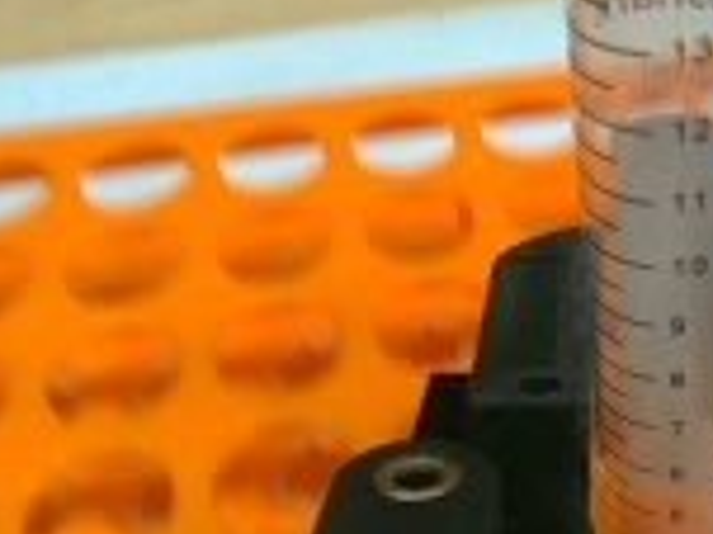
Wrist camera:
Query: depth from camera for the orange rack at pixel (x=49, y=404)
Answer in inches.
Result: roughly 5.9in
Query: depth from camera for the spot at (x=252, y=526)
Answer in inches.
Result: roughly 5.2in
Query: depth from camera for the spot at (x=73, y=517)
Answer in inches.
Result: roughly 5.4in
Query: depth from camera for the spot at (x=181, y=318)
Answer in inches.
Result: roughly 6.2in
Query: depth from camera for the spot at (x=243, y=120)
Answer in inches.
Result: roughly 7.5in
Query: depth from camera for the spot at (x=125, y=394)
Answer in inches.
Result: roughly 6.0in
